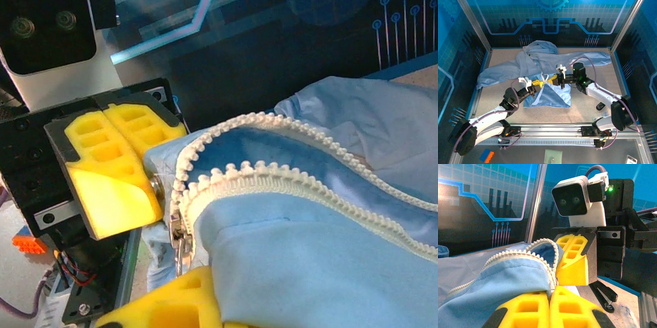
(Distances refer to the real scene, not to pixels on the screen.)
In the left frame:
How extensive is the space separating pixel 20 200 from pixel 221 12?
0.548m

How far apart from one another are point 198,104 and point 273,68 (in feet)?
0.571

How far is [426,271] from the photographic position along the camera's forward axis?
70 mm

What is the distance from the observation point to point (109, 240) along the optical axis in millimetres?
459

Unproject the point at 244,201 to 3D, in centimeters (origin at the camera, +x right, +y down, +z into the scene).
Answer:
(0.6, 1.0, 8.4)

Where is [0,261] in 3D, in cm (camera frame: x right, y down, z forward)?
(-39.8, 17.7, 59.5)

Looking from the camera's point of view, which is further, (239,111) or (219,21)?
(239,111)

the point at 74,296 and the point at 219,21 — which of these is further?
the point at 219,21

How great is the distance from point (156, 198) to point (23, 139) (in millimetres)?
83

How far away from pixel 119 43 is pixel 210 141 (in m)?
0.607

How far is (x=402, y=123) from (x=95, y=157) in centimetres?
47.9

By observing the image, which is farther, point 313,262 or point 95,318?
point 95,318

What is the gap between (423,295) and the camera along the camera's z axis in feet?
0.209

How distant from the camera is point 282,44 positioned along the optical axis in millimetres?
647

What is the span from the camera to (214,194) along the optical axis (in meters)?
0.090

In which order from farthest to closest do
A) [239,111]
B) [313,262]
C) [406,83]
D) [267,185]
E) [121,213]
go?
[239,111]
[406,83]
[121,213]
[267,185]
[313,262]

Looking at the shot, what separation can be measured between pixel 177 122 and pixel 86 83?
2.44 inches

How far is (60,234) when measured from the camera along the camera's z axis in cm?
41.9

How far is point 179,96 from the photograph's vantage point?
696 millimetres

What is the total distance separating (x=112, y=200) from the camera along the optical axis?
0.118 metres

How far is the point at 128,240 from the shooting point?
19.79 inches

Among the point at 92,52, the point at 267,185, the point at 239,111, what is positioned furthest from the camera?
the point at 239,111

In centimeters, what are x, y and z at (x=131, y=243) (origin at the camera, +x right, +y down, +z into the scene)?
(-13.2, 12.0, 49.7)
